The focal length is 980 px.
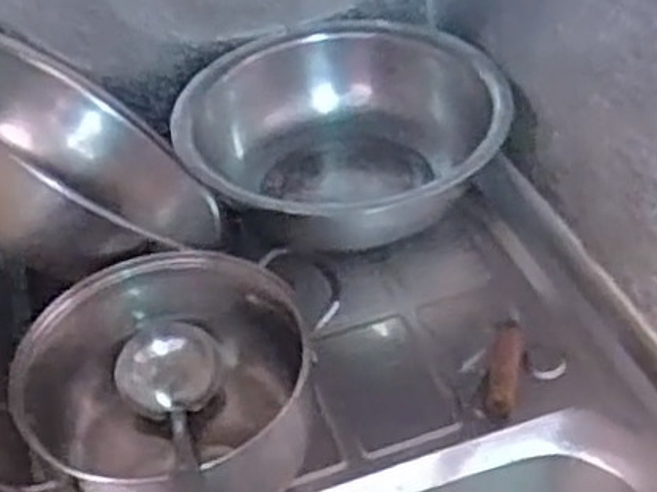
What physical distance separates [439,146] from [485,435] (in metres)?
0.365

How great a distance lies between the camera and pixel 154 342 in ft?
2.793

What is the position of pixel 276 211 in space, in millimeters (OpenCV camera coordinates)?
(-53, -35, 1000)

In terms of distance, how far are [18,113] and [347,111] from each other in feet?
1.140

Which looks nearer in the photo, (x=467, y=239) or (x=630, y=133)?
(x=630, y=133)

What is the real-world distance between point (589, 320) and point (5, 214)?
538 mm

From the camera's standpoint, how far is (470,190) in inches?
40.29

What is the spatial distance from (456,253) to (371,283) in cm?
10.0

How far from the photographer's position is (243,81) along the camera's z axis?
108.2 centimetres

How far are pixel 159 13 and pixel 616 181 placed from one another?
54.0cm

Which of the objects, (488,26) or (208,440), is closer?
(208,440)

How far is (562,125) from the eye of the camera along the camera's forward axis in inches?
37.24

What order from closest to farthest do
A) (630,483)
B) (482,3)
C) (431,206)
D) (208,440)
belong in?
(630,483), (208,440), (431,206), (482,3)

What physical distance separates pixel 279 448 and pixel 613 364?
1.049 ft

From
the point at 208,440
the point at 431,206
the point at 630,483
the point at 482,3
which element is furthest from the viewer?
the point at 482,3

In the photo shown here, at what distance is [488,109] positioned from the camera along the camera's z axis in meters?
1.016

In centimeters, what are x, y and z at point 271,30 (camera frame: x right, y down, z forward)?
(-6.6, -24.8, 113.4)

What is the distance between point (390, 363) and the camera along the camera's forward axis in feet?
2.922

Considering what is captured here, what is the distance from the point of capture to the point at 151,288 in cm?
85.7

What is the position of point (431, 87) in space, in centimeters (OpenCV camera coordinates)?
(11.0, -16.9, 104.8)

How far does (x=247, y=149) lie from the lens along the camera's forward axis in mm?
1074

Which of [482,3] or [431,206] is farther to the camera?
[482,3]

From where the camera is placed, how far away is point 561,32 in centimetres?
91.1
